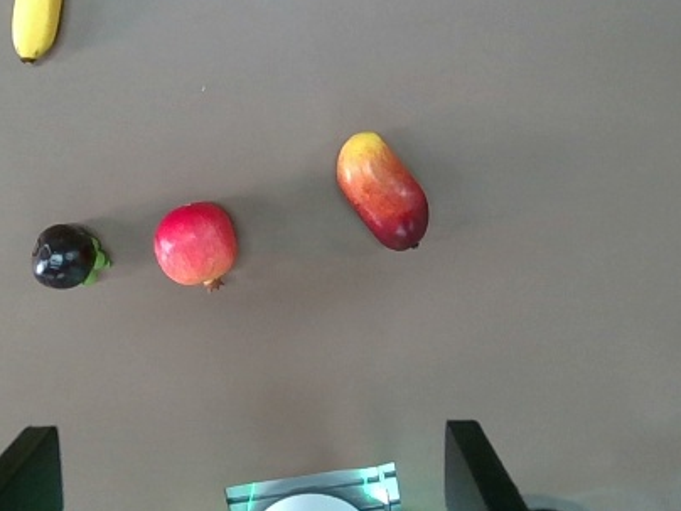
The forward distance from the fingertips along the tool axis to the plain red round fruit at (194, 235) is 43.7 centimetres.
To center on the plain red round fruit at (194, 235), the arm must translate left.
